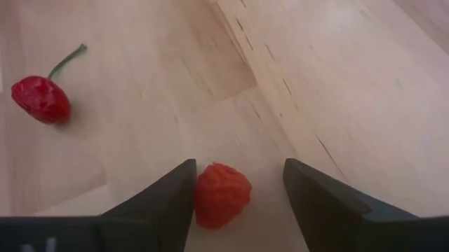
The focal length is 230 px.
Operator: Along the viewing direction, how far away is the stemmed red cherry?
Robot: 10.6 centimetres
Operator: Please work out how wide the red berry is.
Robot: 2.6 centimetres
